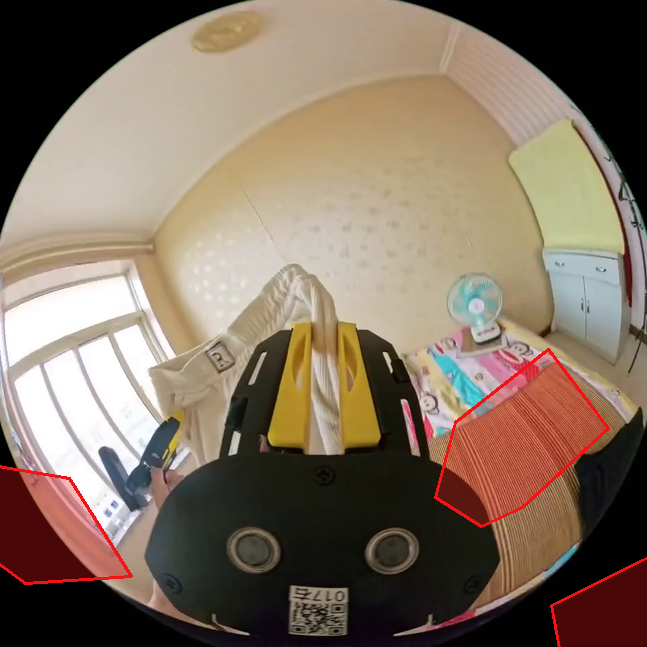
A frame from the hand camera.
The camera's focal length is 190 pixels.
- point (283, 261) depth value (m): 1.6
